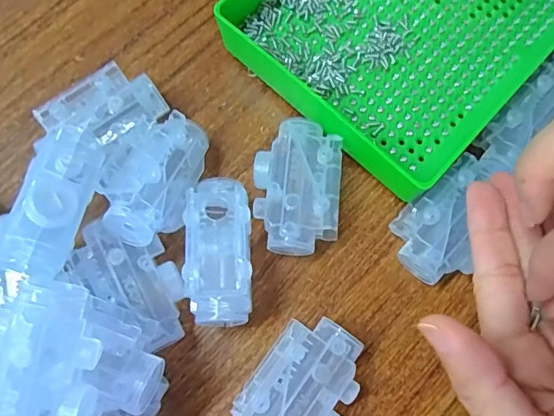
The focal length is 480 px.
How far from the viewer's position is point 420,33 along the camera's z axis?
0.279m

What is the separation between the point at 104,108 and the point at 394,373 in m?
0.204

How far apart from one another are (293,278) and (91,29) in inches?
7.70

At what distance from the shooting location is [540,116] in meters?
0.252

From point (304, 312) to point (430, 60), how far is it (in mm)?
161

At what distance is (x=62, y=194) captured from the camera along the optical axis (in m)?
0.209

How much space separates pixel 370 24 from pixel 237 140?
10.4 centimetres

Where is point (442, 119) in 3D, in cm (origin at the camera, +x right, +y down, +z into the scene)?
(9.3, -5.0, 26.6)

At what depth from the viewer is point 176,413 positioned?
0.786ft

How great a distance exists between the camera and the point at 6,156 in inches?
10.81

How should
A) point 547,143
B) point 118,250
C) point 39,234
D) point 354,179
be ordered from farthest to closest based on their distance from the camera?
point 354,179, point 118,250, point 39,234, point 547,143

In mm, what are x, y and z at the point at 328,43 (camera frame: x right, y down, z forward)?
(30, -96, 278)

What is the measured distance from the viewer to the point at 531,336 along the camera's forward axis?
0.181 meters

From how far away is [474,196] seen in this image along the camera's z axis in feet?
0.674

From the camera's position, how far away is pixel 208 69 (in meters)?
0.288

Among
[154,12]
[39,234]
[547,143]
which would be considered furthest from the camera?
[154,12]

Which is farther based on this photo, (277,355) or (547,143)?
(277,355)

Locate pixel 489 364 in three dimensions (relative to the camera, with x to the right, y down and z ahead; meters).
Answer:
(0.073, 0.054, 0.162)

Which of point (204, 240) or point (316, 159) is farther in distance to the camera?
point (316, 159)

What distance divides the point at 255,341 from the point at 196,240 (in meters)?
0.065

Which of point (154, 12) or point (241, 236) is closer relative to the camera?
point (241, 236)

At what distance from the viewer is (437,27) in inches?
11.01
